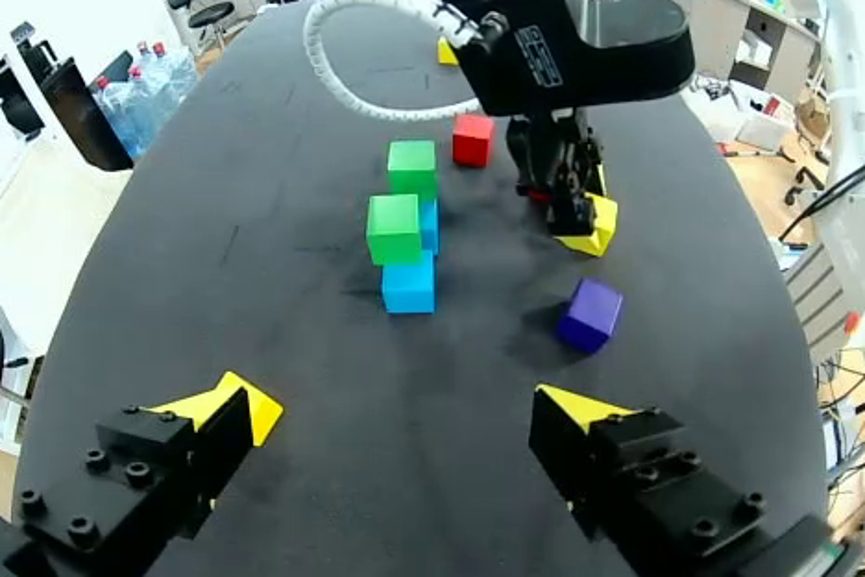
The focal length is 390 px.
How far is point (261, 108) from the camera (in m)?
0.426
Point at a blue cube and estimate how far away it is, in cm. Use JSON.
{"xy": [405, 285], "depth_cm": 22.8}
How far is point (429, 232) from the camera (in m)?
0.254
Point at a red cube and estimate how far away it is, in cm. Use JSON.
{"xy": [472, 128], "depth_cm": 31.0}
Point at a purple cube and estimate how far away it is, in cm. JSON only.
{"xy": [586, 324], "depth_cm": 19.9}
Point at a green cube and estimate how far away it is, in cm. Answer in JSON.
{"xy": [394, 213], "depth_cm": 22.3}
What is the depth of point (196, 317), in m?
0.265
